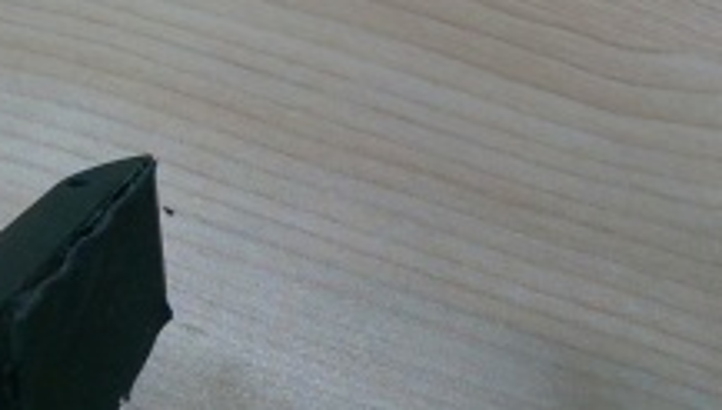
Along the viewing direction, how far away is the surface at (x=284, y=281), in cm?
13.3 centimetres.
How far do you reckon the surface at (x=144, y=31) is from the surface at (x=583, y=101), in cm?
9.7 centimetres.
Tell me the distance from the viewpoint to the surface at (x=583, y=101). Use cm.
15.3 centimetres.
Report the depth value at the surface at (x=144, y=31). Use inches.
6.3 inches.
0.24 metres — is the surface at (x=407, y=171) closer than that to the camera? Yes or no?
Yes.
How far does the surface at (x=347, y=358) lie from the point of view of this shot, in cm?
12.7 centimetres.
